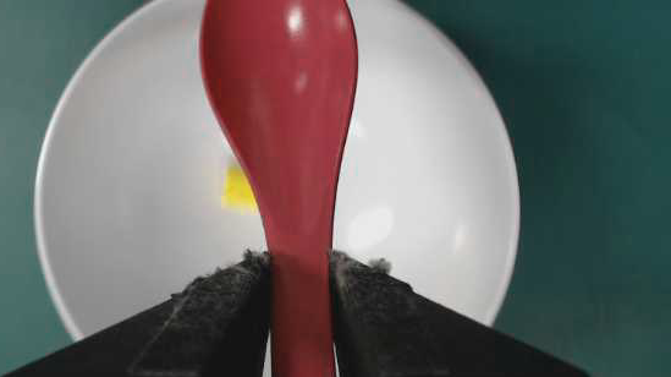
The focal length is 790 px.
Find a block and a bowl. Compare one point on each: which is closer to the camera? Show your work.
Block: at (235, 189), depth ≈ 30.5 cm
Bowl: at (441, 163), depth ≈ 27.7 cm
Compare the depths: 27.7 < 30.5
Answer: bowl
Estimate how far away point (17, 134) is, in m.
0.33
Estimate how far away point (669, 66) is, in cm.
30.3
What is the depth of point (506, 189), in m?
0.24
